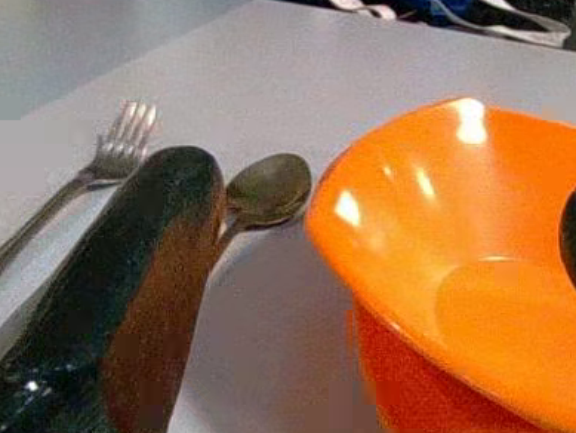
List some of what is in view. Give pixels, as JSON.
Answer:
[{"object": "bowl", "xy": [529, 301]}]

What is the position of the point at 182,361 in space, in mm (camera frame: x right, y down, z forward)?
(-15, 20, 89)

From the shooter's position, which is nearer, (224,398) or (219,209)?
(219,209)

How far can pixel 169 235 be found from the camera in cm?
7.7

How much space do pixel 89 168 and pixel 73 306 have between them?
0.853 feet

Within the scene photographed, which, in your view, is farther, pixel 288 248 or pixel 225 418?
pixel 288 248

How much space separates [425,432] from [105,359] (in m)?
0.127

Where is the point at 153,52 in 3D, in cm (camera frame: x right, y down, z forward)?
(-10.6, -13.0, 47.9)

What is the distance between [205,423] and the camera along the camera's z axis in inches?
7.30

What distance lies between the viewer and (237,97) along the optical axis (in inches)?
16.17

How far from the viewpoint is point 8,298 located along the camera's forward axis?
0.227 m

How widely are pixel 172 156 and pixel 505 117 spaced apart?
0.203 meters

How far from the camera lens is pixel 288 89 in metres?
0.429

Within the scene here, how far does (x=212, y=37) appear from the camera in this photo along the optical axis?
528mm

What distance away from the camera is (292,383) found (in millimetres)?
198

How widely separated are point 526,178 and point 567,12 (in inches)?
28.75

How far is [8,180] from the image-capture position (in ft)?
0.975

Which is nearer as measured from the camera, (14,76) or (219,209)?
(219,209)
